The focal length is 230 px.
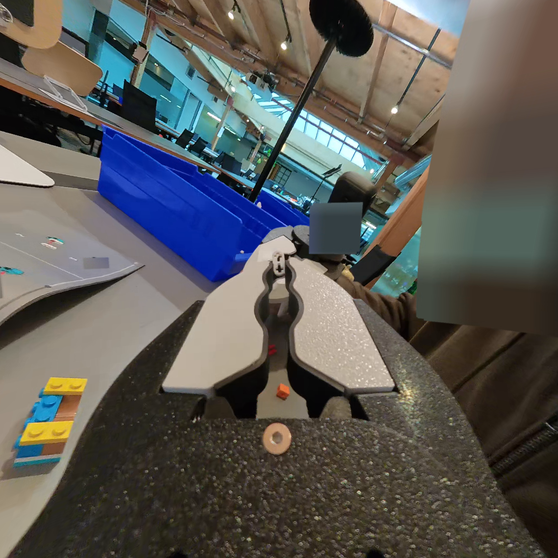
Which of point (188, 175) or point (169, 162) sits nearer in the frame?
point (169, 162)

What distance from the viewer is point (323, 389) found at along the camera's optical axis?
67mm

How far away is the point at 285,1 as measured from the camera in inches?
147.28

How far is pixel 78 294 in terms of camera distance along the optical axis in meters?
0.201

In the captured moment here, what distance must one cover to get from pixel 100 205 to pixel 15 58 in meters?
2.397

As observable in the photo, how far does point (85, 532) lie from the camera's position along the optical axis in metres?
0.038

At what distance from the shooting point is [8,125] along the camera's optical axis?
1448mm

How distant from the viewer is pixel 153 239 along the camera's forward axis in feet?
1.178

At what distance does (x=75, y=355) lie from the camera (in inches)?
6.23

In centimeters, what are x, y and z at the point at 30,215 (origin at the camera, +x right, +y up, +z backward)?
(-26.8, 6.9, -25.2)

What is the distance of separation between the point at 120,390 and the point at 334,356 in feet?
0.199

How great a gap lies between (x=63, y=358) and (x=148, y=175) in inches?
10.97

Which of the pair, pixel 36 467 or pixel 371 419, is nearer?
pixel 371 419

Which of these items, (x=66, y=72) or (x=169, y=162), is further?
(x=66, y=72)

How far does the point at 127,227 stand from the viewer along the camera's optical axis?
34.6 centimetres

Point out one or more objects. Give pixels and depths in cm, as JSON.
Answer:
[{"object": "open instruction booklet", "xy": [60, 262], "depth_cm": 20.2}, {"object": "blue bin", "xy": [169, 205], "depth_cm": 33.8}, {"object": "black pole", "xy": [295, 116], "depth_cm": 147.9}]

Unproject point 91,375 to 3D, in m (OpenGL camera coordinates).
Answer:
(-0.123, -0.064, -0.153)

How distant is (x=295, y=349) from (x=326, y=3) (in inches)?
74.99
